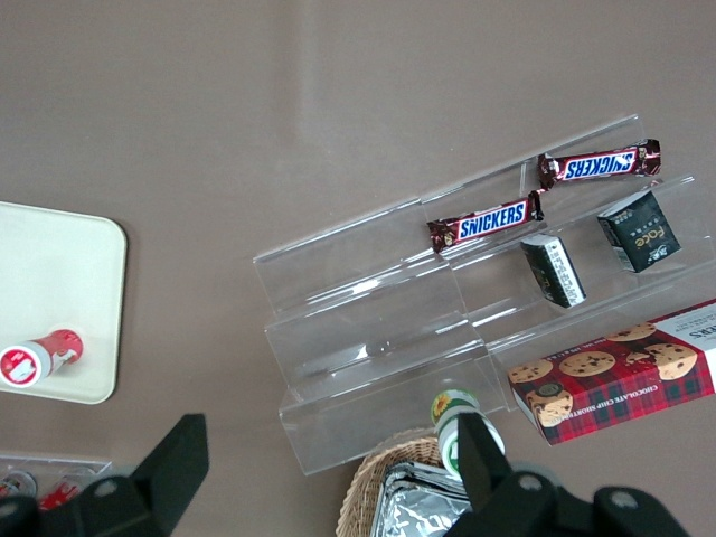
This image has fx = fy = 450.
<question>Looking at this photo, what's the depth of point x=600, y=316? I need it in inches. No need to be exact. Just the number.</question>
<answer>21</answer>
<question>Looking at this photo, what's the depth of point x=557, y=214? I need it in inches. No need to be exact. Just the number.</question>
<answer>22</answer>
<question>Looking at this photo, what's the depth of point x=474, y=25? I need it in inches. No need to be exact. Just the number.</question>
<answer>21</answer>
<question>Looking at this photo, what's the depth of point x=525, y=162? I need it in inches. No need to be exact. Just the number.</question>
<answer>22</answer>
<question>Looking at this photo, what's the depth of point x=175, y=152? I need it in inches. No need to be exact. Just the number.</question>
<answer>22</answer>
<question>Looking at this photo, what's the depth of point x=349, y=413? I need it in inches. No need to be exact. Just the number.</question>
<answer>20</answer>
